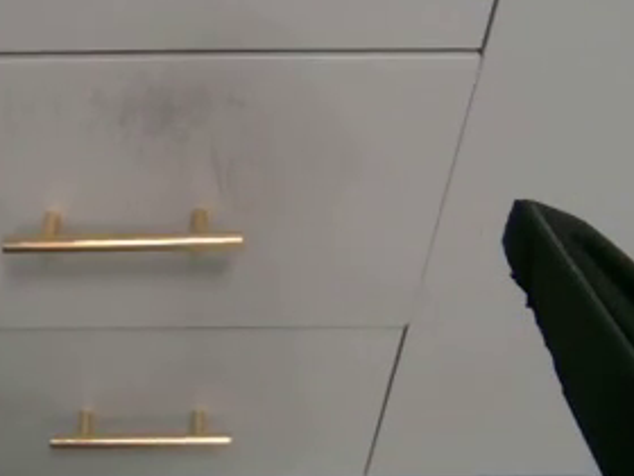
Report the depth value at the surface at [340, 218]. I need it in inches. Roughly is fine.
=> The camera sees the surface at [340, 218] at a depth of 20 in.
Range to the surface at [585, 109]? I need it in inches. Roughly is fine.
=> The surface at [585, 109] appears at a camera distance of 19 in.
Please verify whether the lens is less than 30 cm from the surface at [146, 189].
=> Nope
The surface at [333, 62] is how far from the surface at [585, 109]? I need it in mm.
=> Measured in 3D, the distance from the surface at [585, 109] to the surface at [333, 62] is 161 mm.
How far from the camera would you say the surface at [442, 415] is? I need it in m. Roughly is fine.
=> Measured from the camera, the surface at [442, 415] is 0.70 m away.
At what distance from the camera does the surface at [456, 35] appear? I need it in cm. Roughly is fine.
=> The z-distance from the camera to the surface at [456, 35] is 43 cm.
